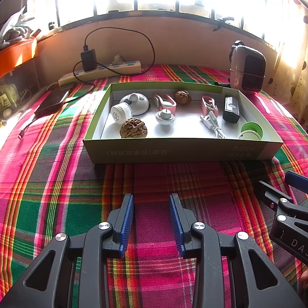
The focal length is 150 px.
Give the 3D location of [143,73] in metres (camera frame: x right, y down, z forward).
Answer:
(-0.029, -0.228, 0.370)

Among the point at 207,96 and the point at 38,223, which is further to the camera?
the point at 207,96

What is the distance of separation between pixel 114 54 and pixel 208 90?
1.232 feet

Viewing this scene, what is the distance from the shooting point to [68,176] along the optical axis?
0.141m

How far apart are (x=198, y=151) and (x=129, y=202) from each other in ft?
0.272

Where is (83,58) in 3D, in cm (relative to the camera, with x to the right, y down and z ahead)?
(-20.3, -28.1, 32.2)

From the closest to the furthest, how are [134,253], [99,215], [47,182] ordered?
[134,253] → [99,215] → [47,182]

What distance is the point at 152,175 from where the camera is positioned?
14.5cm

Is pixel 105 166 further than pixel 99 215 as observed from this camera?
Yes

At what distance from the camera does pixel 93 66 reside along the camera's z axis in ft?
1.158

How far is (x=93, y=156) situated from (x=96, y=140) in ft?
0.079

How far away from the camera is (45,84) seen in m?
0.412

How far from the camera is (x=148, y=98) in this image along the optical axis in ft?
0.797

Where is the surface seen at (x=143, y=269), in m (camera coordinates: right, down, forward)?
(-0.008, 0.088, 0.086)

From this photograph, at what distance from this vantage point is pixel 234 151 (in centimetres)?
14.4

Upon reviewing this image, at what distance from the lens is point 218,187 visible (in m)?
0.136

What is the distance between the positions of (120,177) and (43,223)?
9.8cm

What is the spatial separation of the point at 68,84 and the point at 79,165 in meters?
0.323

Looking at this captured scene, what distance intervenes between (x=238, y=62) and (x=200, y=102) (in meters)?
0.168

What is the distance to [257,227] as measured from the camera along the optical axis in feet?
0.338

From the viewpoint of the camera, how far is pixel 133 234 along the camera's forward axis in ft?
0.348

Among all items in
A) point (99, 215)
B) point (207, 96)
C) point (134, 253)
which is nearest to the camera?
point (134, 253)

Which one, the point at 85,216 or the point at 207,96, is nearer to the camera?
the point at 85,216
